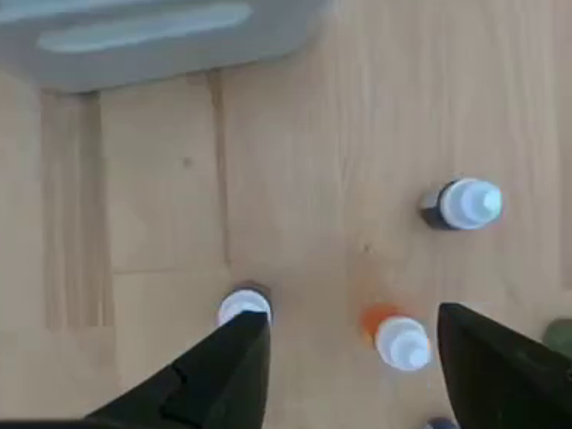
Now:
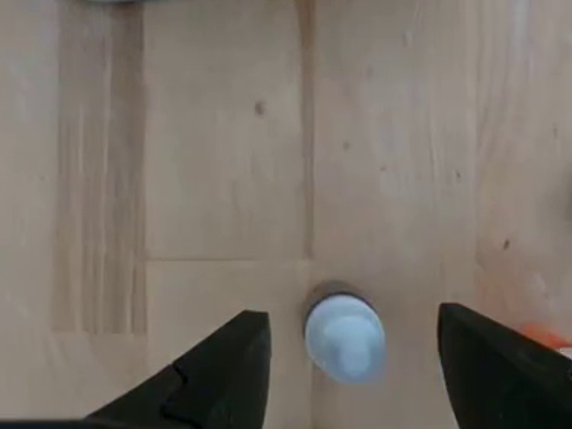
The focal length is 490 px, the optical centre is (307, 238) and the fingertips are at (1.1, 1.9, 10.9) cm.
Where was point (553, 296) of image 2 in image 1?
[399, 282]
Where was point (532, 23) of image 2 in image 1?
[375, 94]
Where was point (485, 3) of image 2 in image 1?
[342, 82]
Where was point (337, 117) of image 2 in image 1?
[242, 165]
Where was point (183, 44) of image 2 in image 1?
[130, 120]
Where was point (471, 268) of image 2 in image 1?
[343, 265]
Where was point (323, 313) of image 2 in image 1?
[230, 302]
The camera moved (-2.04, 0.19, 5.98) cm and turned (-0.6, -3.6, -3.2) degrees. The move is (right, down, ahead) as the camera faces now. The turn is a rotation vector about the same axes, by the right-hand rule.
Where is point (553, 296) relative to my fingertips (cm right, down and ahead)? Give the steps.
Match in image 1: (399, 282)
Lens distortion: small
With the camera's turn undone = (399, 282) rotated by (0.6, 3.6, 3.2) degrees = (429, 283)
Shift in x = 429 − 553 = -124 px
Pixels from centre = 429 − 307 = 122 px
Depth = (focal length × move right − pixels from centre × move ahead) ÷ shift = (490 × (-2.04) − 122 × 5.98) ÷ (-124) = (-999.6 − 729.56) ÷ (-124) = -1729.16 ÷ (-124) = 13.9 cm
Right of the camera = (x − centre x) × depth ÷ focal length = (553 − 307) × 13.9 ÷ 490 = 7.0 cm
Down from the camera = (y − centre y) × depth ÷ focal length = (296 − 238) × 13.9 ÷ 490 = 1.6 cm
Offset = (right, down, depth) − fingertips = (7.0, 1.6, 13.9) − (1.1, 1.9, 10.9) = (5.9, -0.3, 3.0) cm
Between the fingers? no
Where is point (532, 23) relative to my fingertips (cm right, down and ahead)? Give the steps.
Match in image 1: (375, 94)
Lens distortion: small
With the camera's turn undone = (375, 94) rotated by (0.6, 3.6, 3.2) degrees = (415, 92)
Shift in x = 415 − 532 = -117 px
Pixels from centre = 415 − 307 = 108 px
Depth = (focal length × move right − pixels from centre × move ahead) ÷ shift = (490 × (-2.04) − 108 × 5.98) ÷ (-117) = (-999.6 − 645.84) ÷ (-117) = -1645.44 ÷ (-117) = 14.1 cm
Right of the camera = (x − centre x) × depth ÷ focal length = (532 − 307) × 14.1 ÷ 490 = 6.5 cm
Down from the camera = (y − centre y) × depth ÷ focal length = (23 − 238) × 14.1 ÷ 490 = -6.2 cm
Offset = (right, down, depth) − fingertips = (6.5, -6.2, 14.1) − (1.1, 1.9, 10.9) = (5.4, -8.1, 3.2) cm
Between the fingers? no
